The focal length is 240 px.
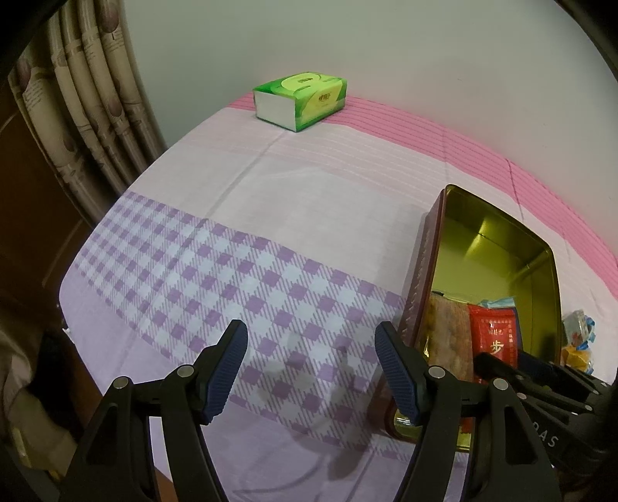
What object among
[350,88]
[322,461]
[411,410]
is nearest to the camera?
[411,410]

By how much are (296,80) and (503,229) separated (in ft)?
1.191

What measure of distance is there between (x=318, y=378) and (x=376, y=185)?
21.5cm

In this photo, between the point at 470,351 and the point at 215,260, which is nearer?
the point at 470,351

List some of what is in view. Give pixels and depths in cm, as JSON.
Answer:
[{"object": "checked cloth", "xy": [231, 278], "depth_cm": 19.8}, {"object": "green tissue box", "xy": [299, 100], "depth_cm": 28.0}]

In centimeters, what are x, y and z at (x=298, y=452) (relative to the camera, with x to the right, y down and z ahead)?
(-0.7, 14.1, 12.9)

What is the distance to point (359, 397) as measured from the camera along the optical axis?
0.494ft

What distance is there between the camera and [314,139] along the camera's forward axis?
1.018 feet

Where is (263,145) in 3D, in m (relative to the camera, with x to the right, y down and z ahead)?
(-0.063, -0.154, 0.300)

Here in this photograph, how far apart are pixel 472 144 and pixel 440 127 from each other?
0.234 ft

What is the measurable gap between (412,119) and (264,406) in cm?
48.2

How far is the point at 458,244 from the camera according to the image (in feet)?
0.727

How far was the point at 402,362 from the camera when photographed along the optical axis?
0.256 ft

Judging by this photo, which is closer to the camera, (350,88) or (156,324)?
(156,324)

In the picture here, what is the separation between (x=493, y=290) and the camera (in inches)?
7.64

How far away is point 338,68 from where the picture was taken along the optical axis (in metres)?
0.361

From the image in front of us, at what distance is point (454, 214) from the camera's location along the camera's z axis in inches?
9.05

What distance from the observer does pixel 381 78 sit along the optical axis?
1.131 feet
